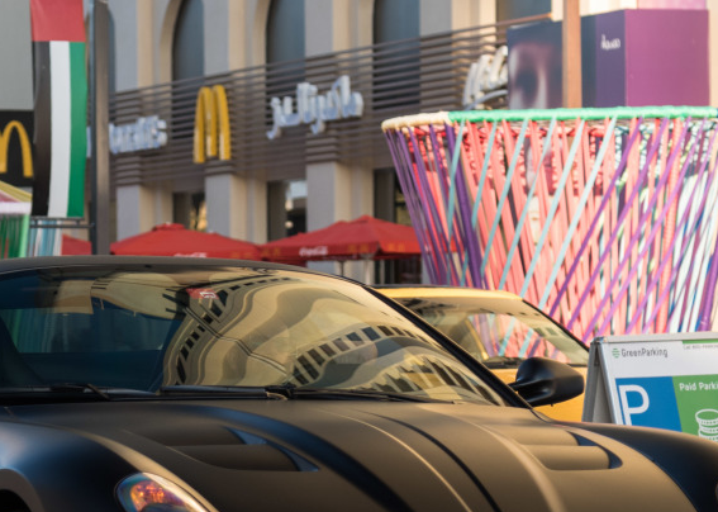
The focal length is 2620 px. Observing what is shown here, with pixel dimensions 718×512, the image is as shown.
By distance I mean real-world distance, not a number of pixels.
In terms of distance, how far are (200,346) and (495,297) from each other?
9250mm

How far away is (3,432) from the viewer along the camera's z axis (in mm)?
6735

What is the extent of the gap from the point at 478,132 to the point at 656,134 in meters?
1.33

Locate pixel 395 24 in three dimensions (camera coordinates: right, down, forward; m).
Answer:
(0.53, -3.35, 38.16)

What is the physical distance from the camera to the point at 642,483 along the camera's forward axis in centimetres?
652

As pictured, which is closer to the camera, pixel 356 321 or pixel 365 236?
pixel 356 321

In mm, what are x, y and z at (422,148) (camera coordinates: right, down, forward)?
(476, -804, 19730)

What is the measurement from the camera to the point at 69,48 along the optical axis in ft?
71.6

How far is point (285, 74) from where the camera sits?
40560mm

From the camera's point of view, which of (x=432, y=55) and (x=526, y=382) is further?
(x=432, y=55)

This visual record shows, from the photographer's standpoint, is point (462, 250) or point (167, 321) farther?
point (462, 250)

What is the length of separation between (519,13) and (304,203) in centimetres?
765

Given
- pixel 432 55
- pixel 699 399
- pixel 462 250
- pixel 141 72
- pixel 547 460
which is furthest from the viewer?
pixel 141 72

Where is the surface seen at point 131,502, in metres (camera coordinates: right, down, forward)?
(-0.53, 0.58, 6.16)

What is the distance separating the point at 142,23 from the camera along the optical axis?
45.6m

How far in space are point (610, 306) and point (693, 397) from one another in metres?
6.25

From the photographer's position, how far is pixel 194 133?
4396cm

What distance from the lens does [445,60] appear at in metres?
35.4

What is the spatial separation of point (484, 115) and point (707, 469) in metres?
12.7

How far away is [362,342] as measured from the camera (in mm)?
7502

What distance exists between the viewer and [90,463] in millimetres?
6306

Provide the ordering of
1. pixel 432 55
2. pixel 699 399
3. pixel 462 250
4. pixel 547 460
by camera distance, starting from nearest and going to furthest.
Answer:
pixel 547 460, pixel 699 399, pixel 462 250, pixel 432 55

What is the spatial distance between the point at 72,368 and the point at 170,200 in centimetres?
3929
